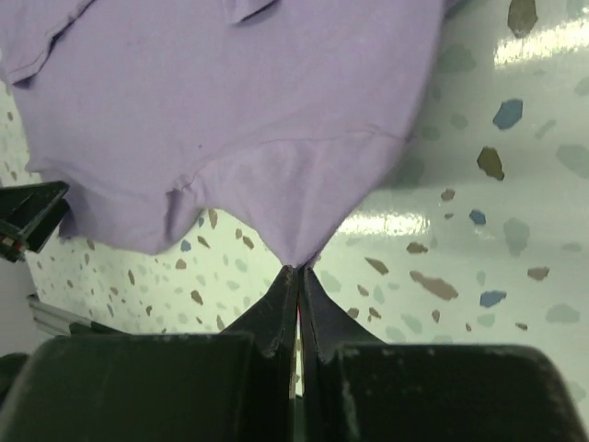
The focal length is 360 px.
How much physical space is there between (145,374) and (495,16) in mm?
214

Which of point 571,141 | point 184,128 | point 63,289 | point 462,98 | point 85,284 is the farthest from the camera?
point 63,289

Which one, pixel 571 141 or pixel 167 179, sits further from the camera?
pixel 167 179

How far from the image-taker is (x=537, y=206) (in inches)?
7.29

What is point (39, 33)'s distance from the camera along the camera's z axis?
0.428m

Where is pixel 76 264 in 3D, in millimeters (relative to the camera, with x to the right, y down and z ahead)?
(-345, 58, 550)

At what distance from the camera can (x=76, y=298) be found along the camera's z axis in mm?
586

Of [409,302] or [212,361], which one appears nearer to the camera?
[212,361]

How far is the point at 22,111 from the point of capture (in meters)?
0.518

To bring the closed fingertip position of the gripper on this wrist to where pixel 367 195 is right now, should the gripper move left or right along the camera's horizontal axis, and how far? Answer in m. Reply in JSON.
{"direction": "right", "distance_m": 0.044}

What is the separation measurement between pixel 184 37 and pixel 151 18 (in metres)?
0.046

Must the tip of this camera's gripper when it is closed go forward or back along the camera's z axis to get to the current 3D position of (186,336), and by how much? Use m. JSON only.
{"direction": "back", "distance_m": 0.116}

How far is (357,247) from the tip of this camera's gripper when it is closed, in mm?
112

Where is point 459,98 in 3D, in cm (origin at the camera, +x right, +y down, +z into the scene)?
(8.5, -6.9, 19.3)

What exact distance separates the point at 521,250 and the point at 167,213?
0.305 metres

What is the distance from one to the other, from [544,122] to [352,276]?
14.9cm

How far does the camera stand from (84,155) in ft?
1.458

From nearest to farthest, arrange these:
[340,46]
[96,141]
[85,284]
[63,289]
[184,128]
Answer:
[340,46], [184,128], [96,141], [85,284], [63,289]

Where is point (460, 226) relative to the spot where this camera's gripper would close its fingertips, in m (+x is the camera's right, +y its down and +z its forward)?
(0.094, -0.018, 0.061)

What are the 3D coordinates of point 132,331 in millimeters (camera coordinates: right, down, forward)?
(-236, 146, 498)

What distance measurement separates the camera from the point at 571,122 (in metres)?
0.169

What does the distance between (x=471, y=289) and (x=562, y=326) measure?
0.048m

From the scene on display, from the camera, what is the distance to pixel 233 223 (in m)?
0.321

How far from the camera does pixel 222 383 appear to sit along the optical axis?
0.031 m

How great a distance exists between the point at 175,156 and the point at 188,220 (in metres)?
0.063

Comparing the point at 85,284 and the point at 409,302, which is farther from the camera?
the point at 85,284

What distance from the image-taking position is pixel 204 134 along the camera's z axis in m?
0.310
